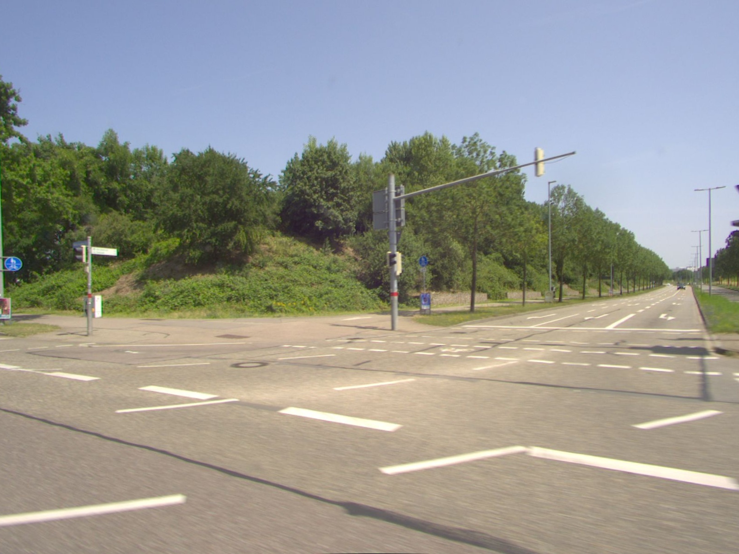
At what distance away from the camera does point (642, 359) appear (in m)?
9.48

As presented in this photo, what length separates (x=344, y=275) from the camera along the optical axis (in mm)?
35547

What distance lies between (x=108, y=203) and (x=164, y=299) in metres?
18.2

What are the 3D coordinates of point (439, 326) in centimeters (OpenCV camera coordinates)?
(312, 211, 2011)

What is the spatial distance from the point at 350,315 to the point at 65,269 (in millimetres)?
25308

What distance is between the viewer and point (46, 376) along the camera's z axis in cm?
823

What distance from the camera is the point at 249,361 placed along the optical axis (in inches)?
395

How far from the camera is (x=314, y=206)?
131ft

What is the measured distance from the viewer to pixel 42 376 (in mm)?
8386

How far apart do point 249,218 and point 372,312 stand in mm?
10340

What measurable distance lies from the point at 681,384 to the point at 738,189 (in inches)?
325

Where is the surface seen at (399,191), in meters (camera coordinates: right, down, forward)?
(1.25, -3.37, 18.72)

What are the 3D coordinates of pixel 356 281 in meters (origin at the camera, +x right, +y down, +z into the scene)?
(-1.03, 0.36, 35.30)

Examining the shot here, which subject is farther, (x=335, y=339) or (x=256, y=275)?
(x=256, y=275)

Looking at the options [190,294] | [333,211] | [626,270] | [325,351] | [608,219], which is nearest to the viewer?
[325,351]

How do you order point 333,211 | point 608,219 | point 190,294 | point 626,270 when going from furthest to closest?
point 626,270, point 608,219, point 333,211, point 190,294

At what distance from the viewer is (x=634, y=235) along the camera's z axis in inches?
2852

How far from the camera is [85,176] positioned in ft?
123

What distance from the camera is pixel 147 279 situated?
30.5 m

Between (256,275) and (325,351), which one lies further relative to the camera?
(256,275)

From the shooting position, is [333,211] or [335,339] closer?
[335,339]

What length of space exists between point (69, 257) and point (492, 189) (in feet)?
116

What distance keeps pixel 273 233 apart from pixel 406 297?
12.7 metres
